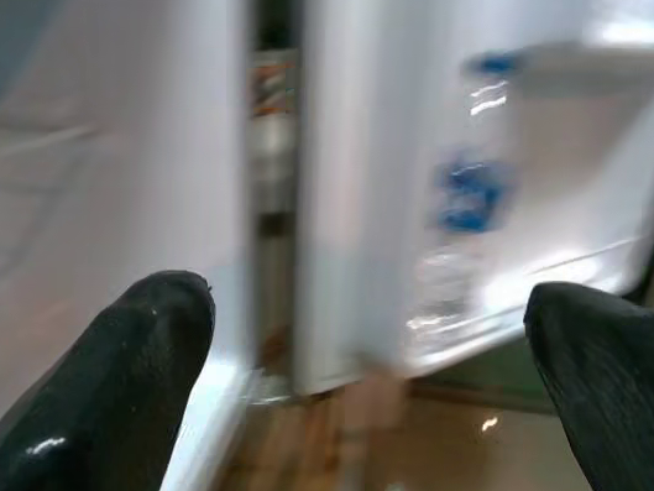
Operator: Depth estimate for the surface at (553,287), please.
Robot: 3.7 in
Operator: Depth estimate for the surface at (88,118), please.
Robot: 12.8 in
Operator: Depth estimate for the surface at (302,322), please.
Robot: 14.5 in
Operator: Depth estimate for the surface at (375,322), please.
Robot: 14.1 in
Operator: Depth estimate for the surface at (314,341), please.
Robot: 14.7 in
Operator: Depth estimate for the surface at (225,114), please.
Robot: 12.3 in
